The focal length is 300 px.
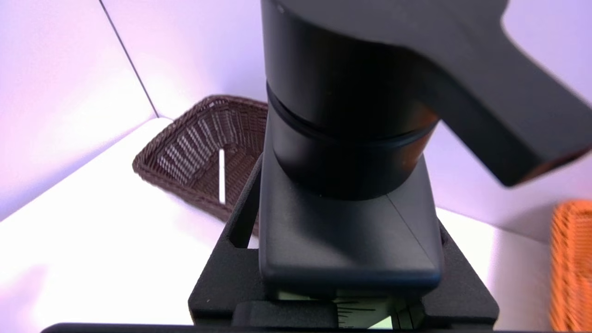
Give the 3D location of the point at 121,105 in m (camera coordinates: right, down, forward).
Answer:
(-0.369, -0.132, 0.622)

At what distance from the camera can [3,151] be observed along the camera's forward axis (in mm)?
489

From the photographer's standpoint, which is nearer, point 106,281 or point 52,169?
point 106,281

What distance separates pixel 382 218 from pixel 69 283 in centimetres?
48.4

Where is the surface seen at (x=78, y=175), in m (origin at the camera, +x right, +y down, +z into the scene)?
(-0.412, 0.013, 0.558)

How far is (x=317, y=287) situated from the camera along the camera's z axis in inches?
2.47

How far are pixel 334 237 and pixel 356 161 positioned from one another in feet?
0.059

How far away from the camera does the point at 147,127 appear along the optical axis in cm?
65.3

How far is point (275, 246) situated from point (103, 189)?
1.872ft

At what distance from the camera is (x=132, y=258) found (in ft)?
1.367

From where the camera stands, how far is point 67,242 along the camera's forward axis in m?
0.447

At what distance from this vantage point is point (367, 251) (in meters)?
0.064

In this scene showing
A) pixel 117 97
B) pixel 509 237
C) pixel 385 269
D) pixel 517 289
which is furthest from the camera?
pixel 117 97

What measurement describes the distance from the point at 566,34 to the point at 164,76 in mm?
586

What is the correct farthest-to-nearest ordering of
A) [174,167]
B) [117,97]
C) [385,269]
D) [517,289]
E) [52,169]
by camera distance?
[117,97]
[52,169]
[174,167]
[517,289]
[385,269]

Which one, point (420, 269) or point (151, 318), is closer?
point (420, 269)

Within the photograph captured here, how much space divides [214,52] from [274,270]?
0.473 meters

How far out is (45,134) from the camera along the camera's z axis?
52.8cm

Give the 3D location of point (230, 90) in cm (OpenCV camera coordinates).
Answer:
(-11.6, -13.3, 51.0)

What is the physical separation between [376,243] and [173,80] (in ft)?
1.960

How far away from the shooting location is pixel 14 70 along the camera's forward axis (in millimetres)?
464

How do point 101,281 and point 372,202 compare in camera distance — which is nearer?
point 372,202

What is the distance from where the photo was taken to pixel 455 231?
1.315 feet
